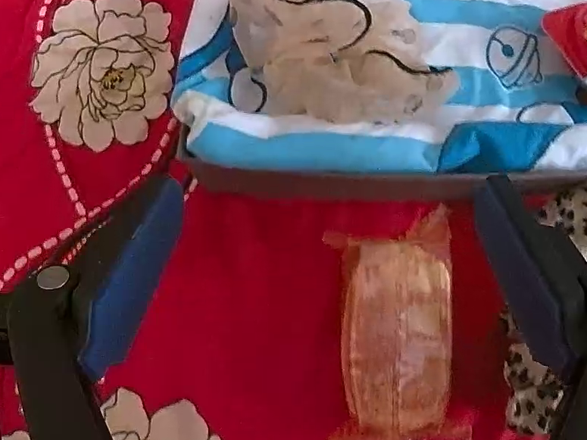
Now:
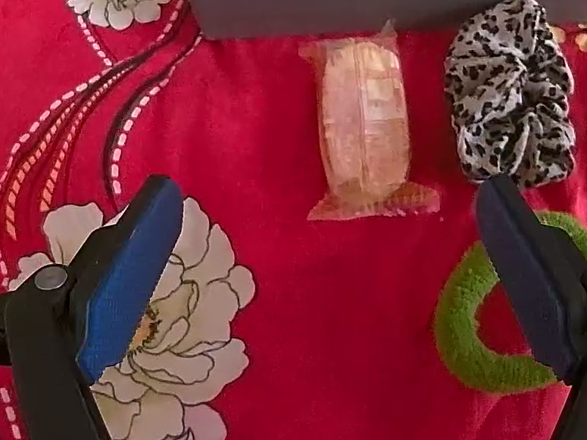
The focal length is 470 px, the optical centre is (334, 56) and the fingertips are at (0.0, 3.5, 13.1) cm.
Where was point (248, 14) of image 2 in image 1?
[259, 183]
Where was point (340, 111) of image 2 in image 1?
[372, 343]
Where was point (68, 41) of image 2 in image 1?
[33, 166]
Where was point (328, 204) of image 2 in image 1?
[346, 430]
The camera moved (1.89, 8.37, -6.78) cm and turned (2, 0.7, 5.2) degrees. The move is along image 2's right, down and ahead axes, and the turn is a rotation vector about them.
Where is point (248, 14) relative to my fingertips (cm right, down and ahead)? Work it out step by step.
In image 1: (259, 183)
Lens distortion: small
Without the rotation = (259, 183) rotated by (-2, -0.7, -5.2) degrees = (265, 208)
Parallax in y = 208 - 14 = 194 px
Pixels from centre = 208 - 56 = 152 px
Depth = (focal length · move down - pixels from centre · move ahead) / parallax = (470 · 8.37 - 152 · (-6.78)) / 194 = (3933.9 - (-1030.56)) / 194 = 4964.46 / 194 = 25.6 cm
Right of the camera = (x - centre x) · depth / focal length = (248 - 334) · 25.6 / 470 = -4.7 cm
Down from the camera = (y - centre y) · depth / focal length = (14 - 56) · 25.6 / 470 = -2.3 cm
From the fingertips = (right, down, depth) - fingertips = (-4.7, -2.3, 25.6) - (0.0, 3.5, 13.1) = (-4.7, -5.8, 12.5) cm
Between the fingers? no
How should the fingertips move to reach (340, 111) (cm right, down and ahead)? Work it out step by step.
In image 1: (372, 343)
Lens distortion: too large to triangulate
Estimated depth ≈ 21.1 cm
Right of the camera = (x - centre x) · depth / focal length = (340 - 334) · 21.1 / 470 = 0.3 cm
Down from the camera = (y - centre y) · depth / focal length = (111 - 56) · 21.1 / 470 = 2.5 cm
From the fingertips = (right, down, depth) - fingertips = (0.3, 2.5, 21.1) - (0.0, 3.5, 13.1) = (0.3, -1.0, 8.0) cm
Between the fingers? no
